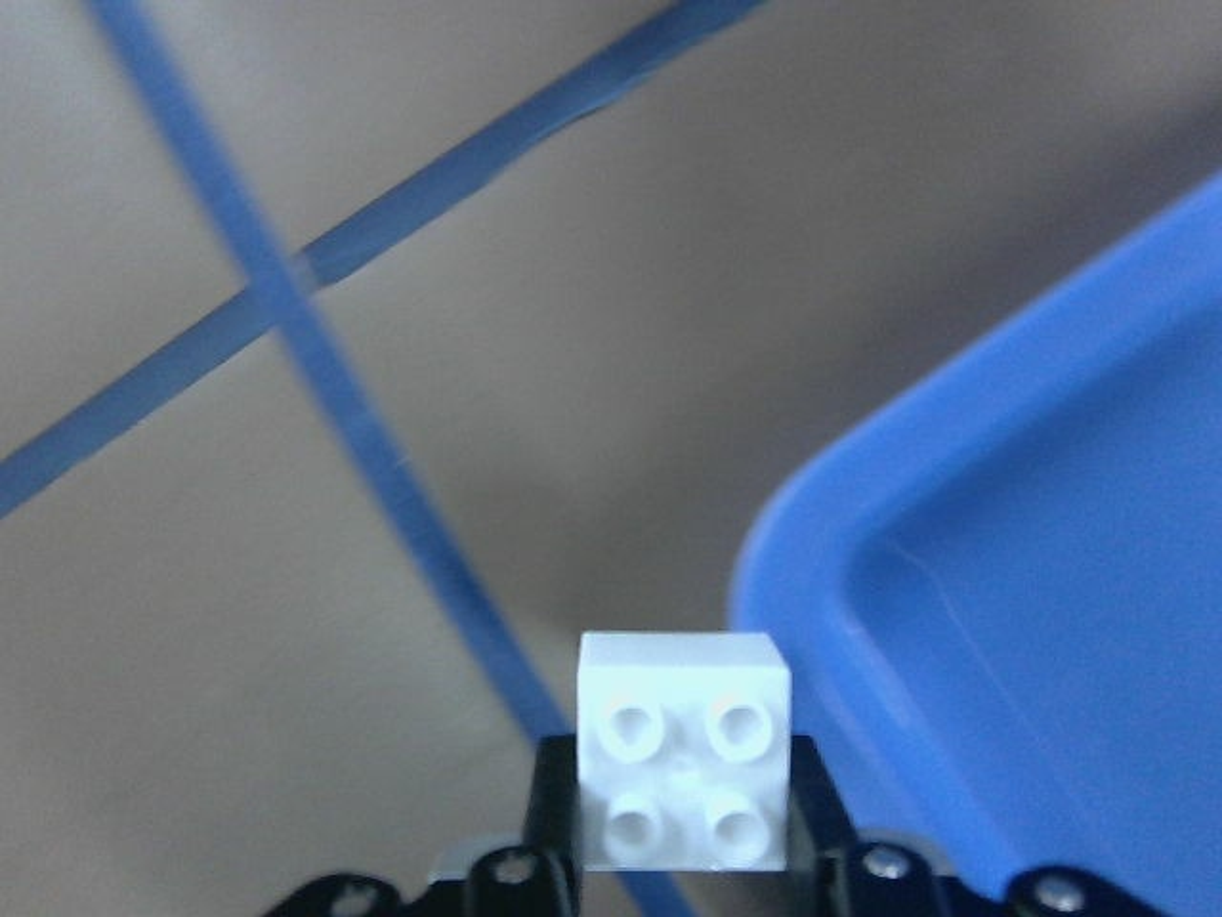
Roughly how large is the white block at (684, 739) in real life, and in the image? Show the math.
True size: about 3.6 cm
Edge pixels: (684, 635), (684, 870)
Apparent size = 870 - 635 = 235 px
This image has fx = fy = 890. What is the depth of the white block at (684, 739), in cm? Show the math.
Depth = focal length * true size / apparent size = 890 * 3.6 / 235 = 13.6 cm
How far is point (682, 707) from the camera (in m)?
0.134
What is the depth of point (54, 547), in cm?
20.1
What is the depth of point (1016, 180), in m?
0.185
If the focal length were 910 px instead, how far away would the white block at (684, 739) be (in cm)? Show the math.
Depth = focal length * true size / apparent size = 910 * 3.6 / 235 = 13.9 cm
